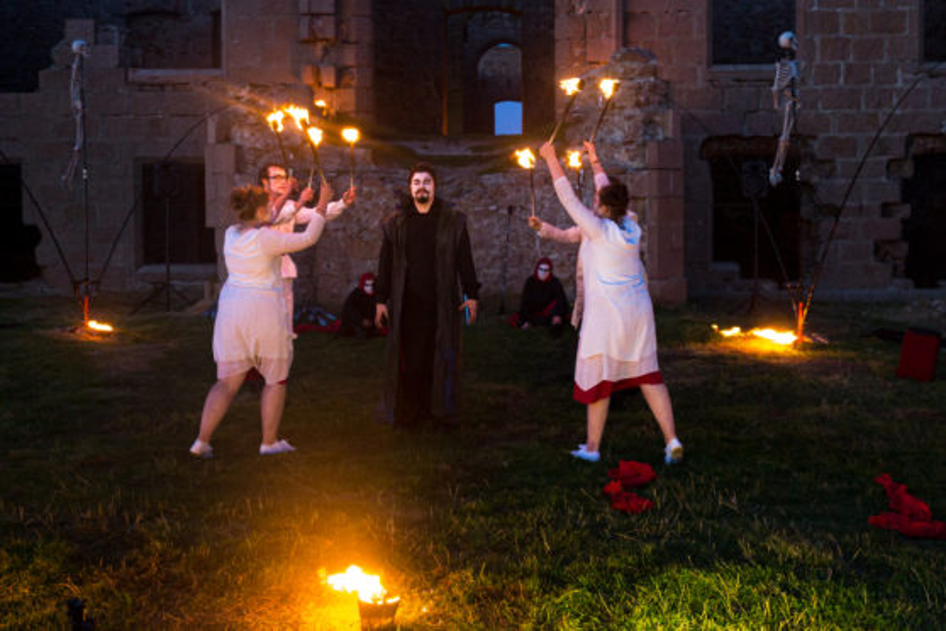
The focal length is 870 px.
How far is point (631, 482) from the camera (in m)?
4.332
